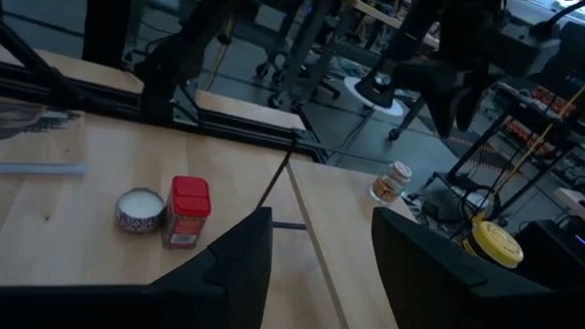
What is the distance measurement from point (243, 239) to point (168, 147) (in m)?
0.573

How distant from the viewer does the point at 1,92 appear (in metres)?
0.524

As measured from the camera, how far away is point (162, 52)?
54.2 centimetres

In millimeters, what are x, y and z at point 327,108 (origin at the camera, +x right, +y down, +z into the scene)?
(350, -556, 3203)

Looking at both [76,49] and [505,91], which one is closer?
[76,49]

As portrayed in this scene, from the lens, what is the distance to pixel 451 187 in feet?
8.756

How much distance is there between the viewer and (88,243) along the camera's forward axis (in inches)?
15.77

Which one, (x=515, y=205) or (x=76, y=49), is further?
(x=515, y=205)

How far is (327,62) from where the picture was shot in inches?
103.31

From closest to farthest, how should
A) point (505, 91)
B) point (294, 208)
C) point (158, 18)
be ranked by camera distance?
1. point (294, 208)
2. point (505, 91)
3. point (158, 18)

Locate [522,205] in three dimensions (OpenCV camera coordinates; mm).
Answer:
(2075, 373, 2894)

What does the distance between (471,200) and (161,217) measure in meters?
2.542

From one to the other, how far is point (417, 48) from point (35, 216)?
182.9cm

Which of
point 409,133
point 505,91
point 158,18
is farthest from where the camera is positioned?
point 409,133

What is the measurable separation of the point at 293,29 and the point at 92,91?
2.645m

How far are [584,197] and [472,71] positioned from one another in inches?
88.01

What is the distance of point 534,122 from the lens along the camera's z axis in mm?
2241

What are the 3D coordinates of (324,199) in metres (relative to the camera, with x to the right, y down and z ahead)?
(0.043, 0.047, 0.432)

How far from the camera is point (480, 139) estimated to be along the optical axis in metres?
2.765

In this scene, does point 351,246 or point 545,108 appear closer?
point 351,246

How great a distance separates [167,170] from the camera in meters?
0.555

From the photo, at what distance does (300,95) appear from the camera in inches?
112.20

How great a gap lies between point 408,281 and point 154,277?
39.9 cm
